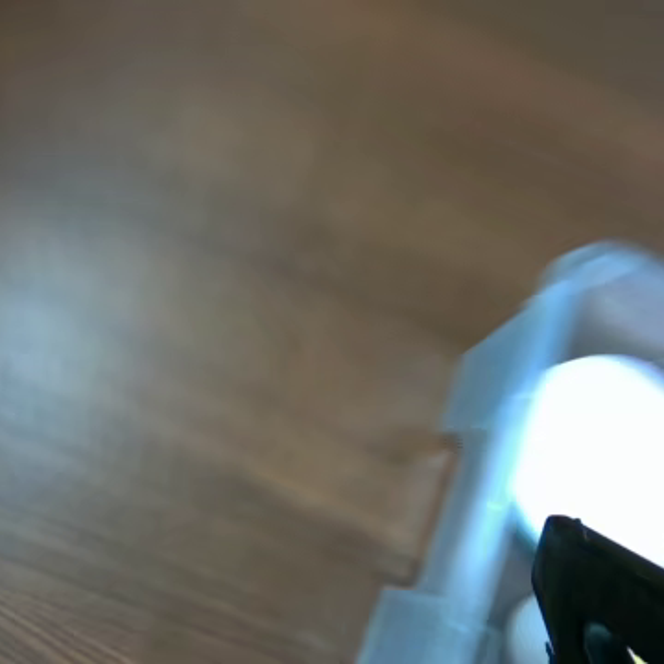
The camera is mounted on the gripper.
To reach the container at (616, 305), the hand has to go right.
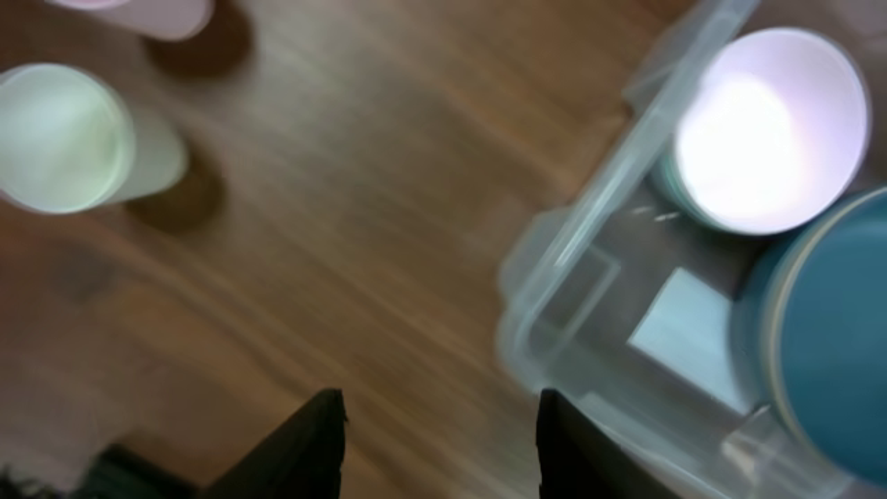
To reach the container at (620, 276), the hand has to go right.
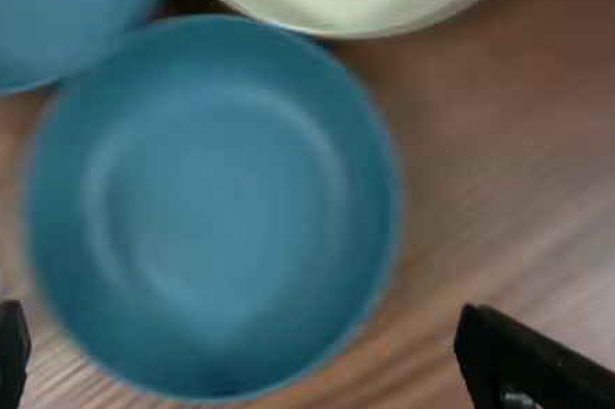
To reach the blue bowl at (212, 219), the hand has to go left.
